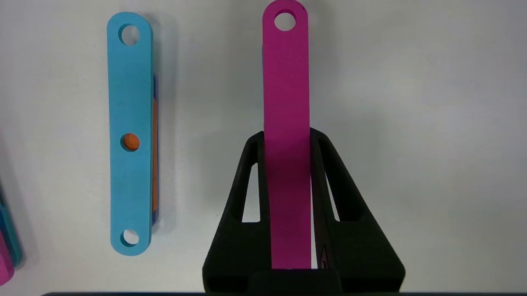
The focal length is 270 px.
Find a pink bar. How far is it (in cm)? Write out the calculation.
Pixel: (285, 82)
Opposite edges: (263, 135), (310, 134)
Apparent size = √((310 − 263)² + (135 − 134)²) = 47 px
Physical size ≈ 2.1 cm
Depth = focal length × physical size ÷ apparent size = 270 × 2.1 ÷ 47 = 12.1 cm
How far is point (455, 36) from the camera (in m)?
0.14
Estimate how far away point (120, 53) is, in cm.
12.3
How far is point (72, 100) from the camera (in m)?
0.14
